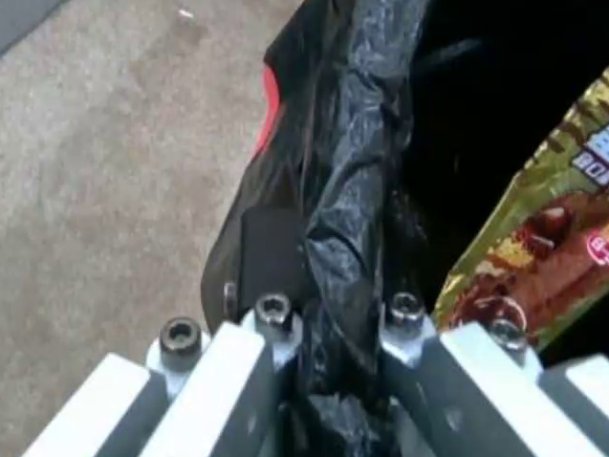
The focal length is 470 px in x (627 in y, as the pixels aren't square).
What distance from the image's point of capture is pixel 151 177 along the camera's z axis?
0.525 meters

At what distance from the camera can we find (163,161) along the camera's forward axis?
0.545m

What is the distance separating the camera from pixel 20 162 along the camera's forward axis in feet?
1.542

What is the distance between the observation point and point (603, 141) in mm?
178

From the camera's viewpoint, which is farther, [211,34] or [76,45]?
[211,34]

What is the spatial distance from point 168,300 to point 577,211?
365 mm

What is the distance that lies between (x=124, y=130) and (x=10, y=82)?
0.138m

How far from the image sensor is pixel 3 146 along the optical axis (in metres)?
0.470

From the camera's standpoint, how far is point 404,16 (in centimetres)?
11.4

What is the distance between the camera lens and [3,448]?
1.118 feet

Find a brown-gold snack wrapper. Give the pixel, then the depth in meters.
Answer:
(601, 208), 0.188 meters

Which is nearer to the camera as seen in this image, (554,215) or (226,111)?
(554,215)

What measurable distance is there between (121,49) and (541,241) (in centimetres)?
57.3

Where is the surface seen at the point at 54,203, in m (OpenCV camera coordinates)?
(-0.260, -0.020, 0.462)

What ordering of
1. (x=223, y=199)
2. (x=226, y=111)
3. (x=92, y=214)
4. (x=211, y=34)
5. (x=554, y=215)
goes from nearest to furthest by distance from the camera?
(x=554, y=215), (x=92, y=214), (x=223, y=199), (x=226, y=111), (x=211, y=34)

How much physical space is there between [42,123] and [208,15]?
308 mm

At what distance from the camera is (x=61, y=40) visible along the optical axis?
0.578 meters

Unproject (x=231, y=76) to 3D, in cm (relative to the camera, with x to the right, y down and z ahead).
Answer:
(-10.6, -16.6, 66.6)
